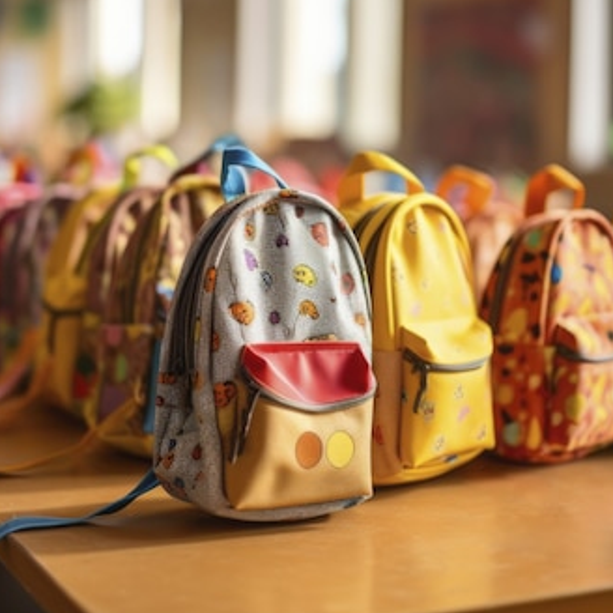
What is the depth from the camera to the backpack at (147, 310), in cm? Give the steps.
Opposite edges: (188, 168), (109, 444)
Physical size across the view ≈ 34.6 cm
Size in the image = √((188 - 109)² + (444 - 168)²) = 287 px
Focal length ≈ 1320 px
Distance from the camera = focal length × physical size / size in the image = 1320 × 34.6 / 287 = 159.1 cm
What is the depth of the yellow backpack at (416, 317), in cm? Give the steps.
Opposite edges: (380, 153), (422, 481)
Physical size across the view ≈ 36.3 cm
Size in the image = √((422 - 380)² + (481 - 153)²) = 331 px
Distance from the camera = focal length × physical size / size in the image = 1320 × 36.3 / 331 = 144.8 cm
